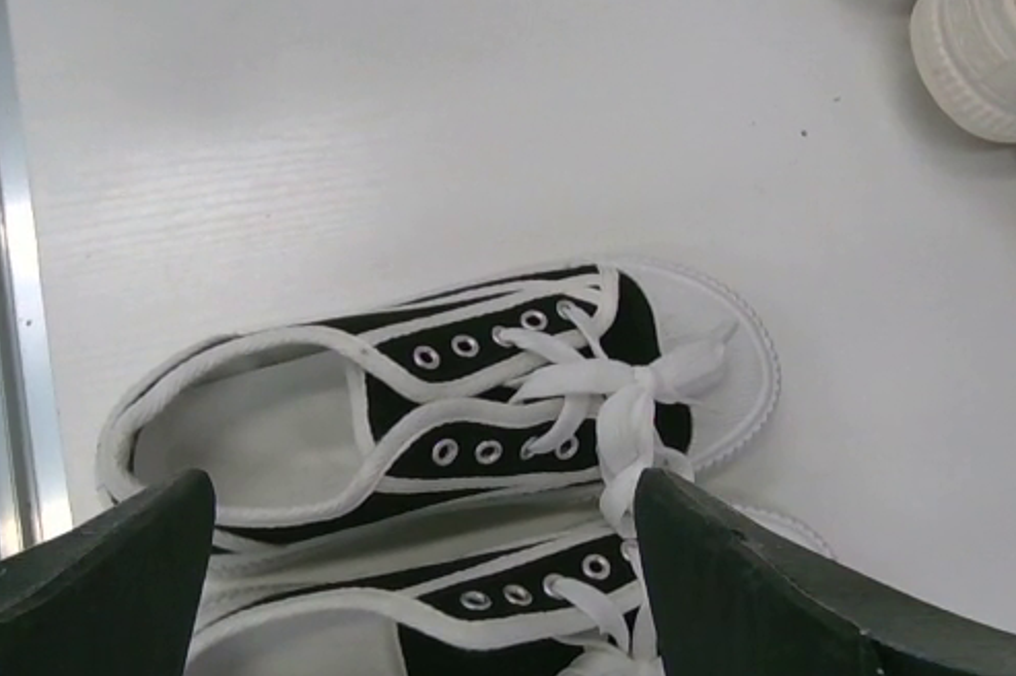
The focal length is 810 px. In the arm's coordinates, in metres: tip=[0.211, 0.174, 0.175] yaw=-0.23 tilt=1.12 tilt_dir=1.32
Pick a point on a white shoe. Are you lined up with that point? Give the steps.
White shoe: pixel (1008, 23)
Spot straight below the gripper: (405, 538)
Offset right in the picture ≈ 0.217 m
Offset up in the picture ≈ 0.185 m
Picture right, in the arm's axes = (cos(yaw), sin(yaw)) = (cos(-0.23), sin(-0.23)) = (0.974, -0.228)
Picture up, in the arm's axes = (-sin(yaw), cos(yaw)) = (0.228, 0.974)
Move = offset right × picture right + offset up × picture up = 0.217 × (0.974, -0.228) + 0.185 × (0.228, 0.974) = (0.254, 0.131) m
Goal = tip + move = (0.211, 0.174) + (0.254, 0.131) = (0.465, 0.305) m
Distance to move = √(0.254² + 0.131²) = 0.286 m
Lined up (within 0.02 m)? 0.286 ≥ 0.02, so no
